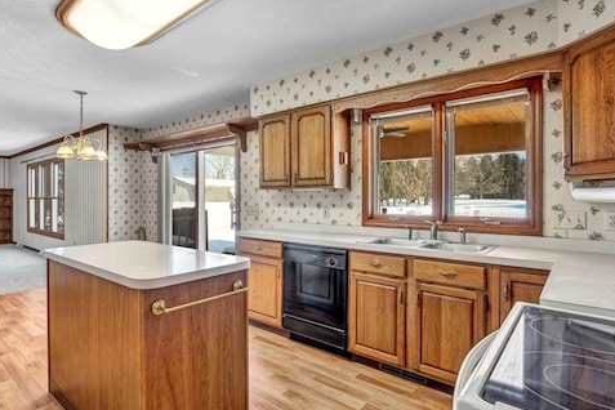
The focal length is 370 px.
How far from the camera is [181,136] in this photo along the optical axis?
474 cm

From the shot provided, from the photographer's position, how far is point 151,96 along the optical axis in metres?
4.07

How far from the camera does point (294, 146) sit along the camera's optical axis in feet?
11.5

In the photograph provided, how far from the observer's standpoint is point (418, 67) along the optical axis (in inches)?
113

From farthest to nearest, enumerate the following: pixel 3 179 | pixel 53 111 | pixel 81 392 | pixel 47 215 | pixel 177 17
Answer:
pixel 3 179 > pixel 47 215 > pixel 53 111 > pixel 177 17 > pixel 81 392

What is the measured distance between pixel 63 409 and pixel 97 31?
2.39 metres

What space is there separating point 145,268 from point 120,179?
455 cm

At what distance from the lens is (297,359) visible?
2848 millimetres

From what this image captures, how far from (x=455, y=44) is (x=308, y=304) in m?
2.24

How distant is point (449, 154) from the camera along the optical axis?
3.04 m

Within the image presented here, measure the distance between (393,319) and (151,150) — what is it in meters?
4.55

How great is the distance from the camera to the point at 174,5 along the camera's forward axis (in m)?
2.11

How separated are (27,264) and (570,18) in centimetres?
807

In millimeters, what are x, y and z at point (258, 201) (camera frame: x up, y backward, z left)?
(34, -4253, 590)

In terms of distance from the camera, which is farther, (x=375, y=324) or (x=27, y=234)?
(x=27, y=234)

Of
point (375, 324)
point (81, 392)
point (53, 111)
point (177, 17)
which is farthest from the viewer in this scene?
point (53, 111)

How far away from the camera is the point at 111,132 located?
18.0ft

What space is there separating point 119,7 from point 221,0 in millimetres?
595

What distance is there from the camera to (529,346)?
40.2 inches

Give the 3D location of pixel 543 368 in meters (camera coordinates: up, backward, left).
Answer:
(-0.38, -0.89, -0.54)

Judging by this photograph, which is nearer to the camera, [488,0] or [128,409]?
[128,409]

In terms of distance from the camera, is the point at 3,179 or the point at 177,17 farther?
the point at 3,179

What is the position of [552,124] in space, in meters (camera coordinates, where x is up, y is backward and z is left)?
(0.52, -2.54, -1.56)
